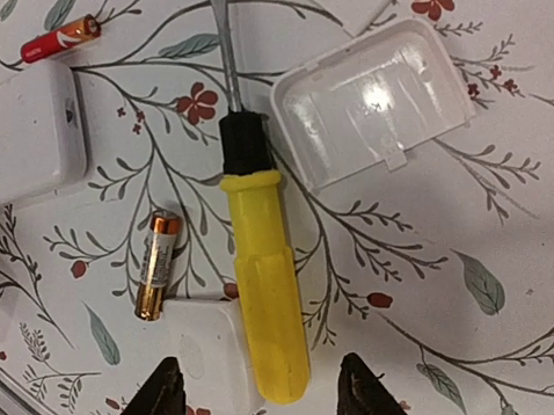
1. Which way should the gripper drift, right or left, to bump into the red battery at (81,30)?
left
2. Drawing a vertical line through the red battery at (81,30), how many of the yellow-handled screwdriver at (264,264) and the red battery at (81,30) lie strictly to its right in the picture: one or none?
one
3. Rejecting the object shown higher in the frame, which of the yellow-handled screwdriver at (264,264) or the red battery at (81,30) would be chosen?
the yellow-handled screwdriver
